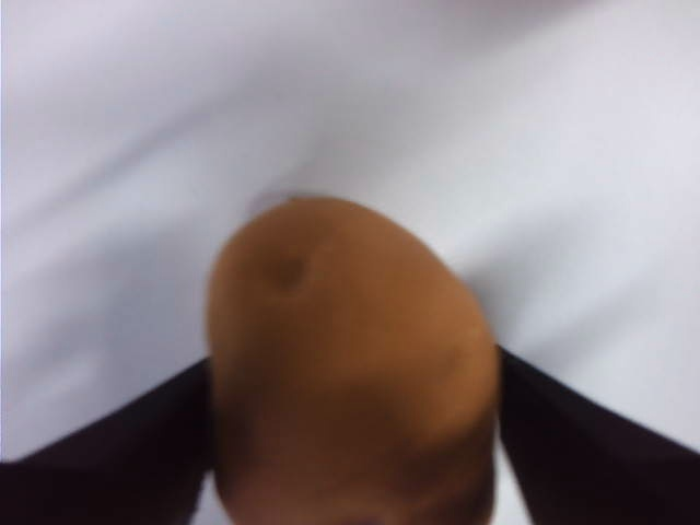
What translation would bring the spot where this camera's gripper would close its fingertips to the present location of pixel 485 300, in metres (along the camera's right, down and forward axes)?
(0.037, -0.016, 0.014)

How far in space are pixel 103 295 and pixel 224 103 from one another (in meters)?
0.069

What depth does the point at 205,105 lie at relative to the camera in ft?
0.467

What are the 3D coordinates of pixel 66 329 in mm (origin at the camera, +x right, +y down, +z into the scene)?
(-88, 20, 151)

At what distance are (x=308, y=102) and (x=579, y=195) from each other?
0.084 m

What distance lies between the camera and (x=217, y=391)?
0.105 meters

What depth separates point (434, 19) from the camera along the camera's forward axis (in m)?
0.142

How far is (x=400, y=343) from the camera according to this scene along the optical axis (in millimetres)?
97

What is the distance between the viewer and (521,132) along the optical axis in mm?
144

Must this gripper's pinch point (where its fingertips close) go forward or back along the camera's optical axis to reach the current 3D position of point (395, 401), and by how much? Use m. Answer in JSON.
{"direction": "back", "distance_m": 0.039}

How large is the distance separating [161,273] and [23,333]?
4.4 centimetres

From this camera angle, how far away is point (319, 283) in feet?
0.328

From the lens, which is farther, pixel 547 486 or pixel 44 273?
pixel 44 273

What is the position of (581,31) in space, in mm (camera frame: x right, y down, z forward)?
(64, -67, 143)

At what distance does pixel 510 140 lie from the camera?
0.474ft

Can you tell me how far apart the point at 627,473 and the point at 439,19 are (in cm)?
12.3

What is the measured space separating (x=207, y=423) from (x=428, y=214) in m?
0.081

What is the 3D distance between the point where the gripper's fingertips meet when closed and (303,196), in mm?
51

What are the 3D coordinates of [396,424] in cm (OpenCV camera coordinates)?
(0.7, 3.1, 9.4)

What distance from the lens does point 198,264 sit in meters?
0.149

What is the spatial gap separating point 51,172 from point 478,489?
146 millimetres

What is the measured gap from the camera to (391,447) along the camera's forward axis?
9.4 centimetres

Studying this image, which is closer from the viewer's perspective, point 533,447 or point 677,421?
point 533,447

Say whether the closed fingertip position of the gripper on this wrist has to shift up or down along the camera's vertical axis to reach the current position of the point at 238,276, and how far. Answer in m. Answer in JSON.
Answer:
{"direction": "up", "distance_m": 0.024}
